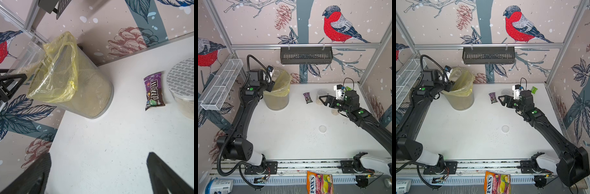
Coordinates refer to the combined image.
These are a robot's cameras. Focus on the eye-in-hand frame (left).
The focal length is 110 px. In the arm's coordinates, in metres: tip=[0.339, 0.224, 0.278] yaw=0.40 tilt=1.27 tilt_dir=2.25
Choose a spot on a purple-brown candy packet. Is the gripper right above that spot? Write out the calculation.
Purple-brown candy packet: at (154, 91)
Going straight down, the gripper lands at: (176, 180)
Gap right in the picture ≈ 0.027 m (measured in the arm's xy plane; from this camera angle, the point appears left of the landing spot)
Gap up in the picture ≈ 0.211 m
Picture right, in the arm's axes = (cos(yaw), sin(yaw)) = (cos(0.40), sin(0.40)) = (0.921, 0.389)
Picture up, in the arm's axes = (-sin(yaw), cos(yaw)) = (-0.389, 0.921)
Move = gap right · picture right + gap up · picture up = 0.027 · (0.921, 0.389) + 0.211 · (-0.389, 0.921) = (-0.057, 0.205) m
New position = tip + move = (0.339, 0.224) + (-0.057, 0.205) = (0.282, 0.429) m
Distance to move = √((-0.057)² + 0.205²) = 0.213 m
Lined up (within 0.02 m)? 0.213 ≥ 0.02, so no
